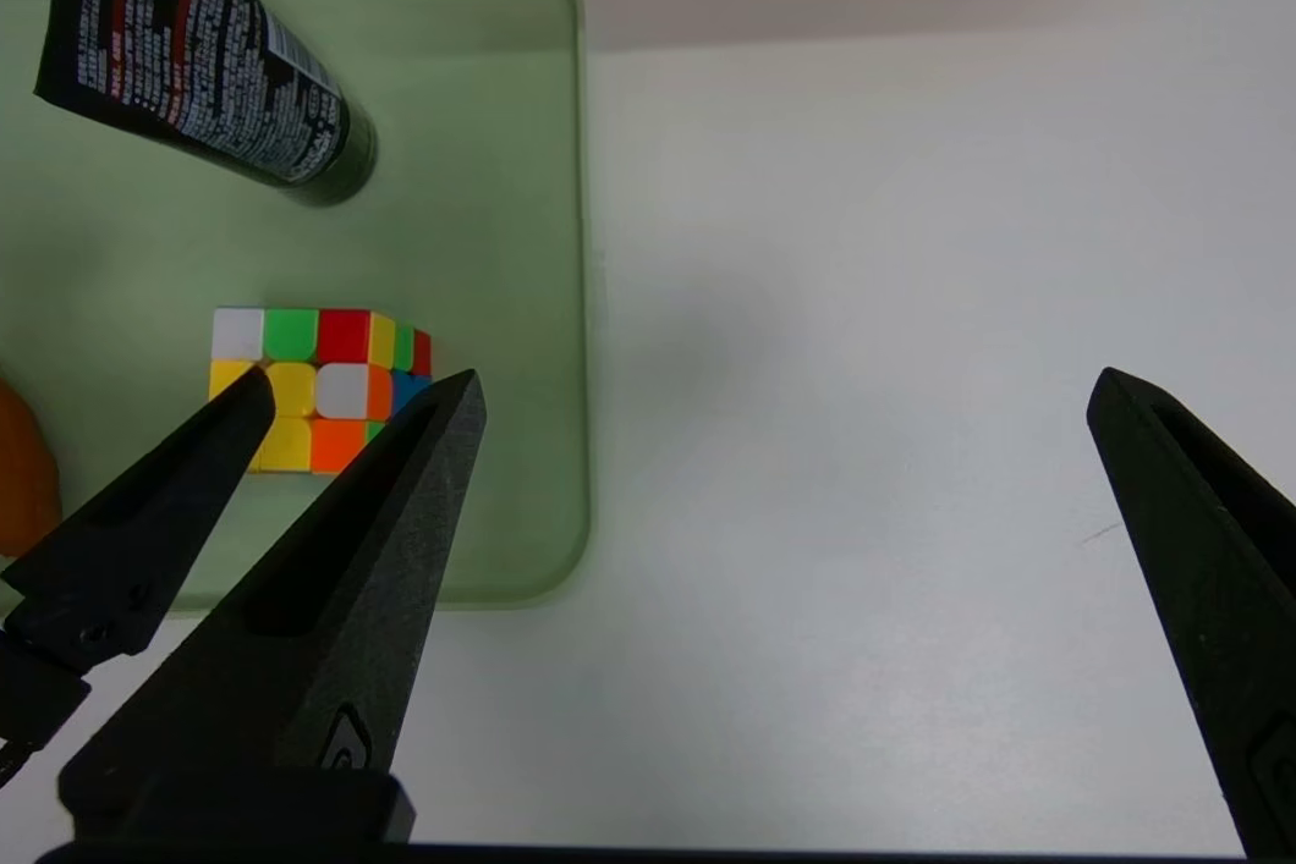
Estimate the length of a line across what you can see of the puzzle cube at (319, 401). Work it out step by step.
Physical size ~ 5.5 cm
Edges: (318, 472), (321, 309)
Apparent size = sqrt((321 - 318)**2 + (472 - 309)**2) = 163 px
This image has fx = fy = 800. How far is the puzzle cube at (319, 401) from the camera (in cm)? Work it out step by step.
Distance from the camera = focal length * physical size / apparent size = 800 * 5.5 / 163 = 27.0 cm
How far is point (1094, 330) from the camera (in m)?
0.316
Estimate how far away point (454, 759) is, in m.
0.312
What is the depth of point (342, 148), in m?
0.303
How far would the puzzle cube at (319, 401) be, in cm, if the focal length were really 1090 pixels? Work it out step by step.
Distance from the camera = focal length * physical size / apparent size = 1090 * 5.5 / 163 = 36.8 cm
